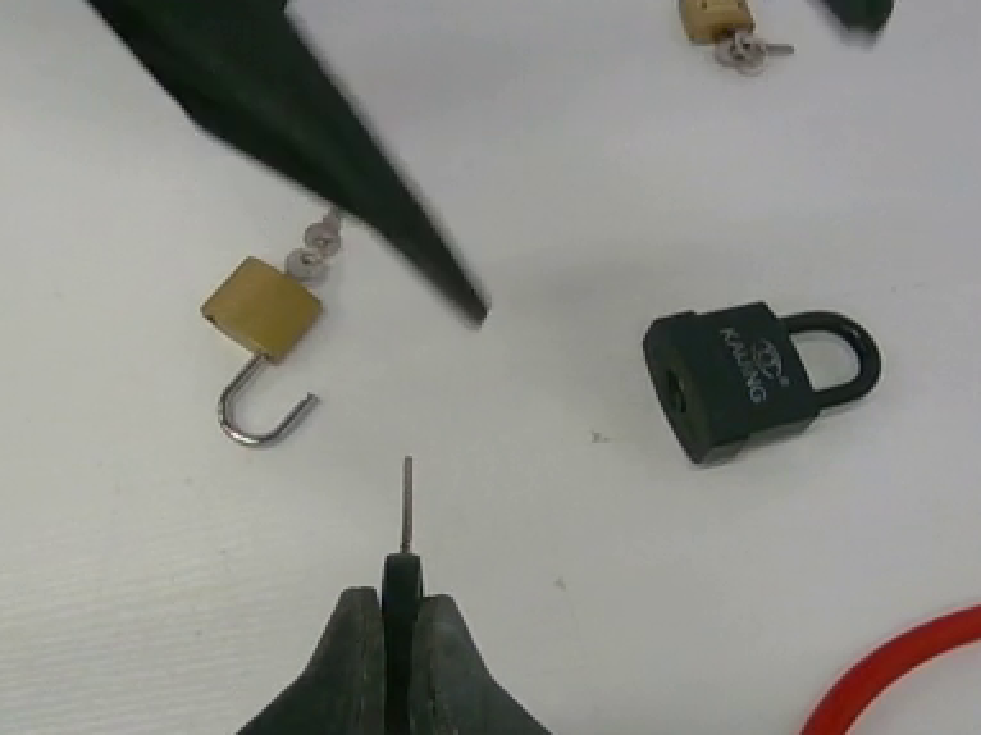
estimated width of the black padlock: 0.052 meters.
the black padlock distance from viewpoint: 0.370 meters.
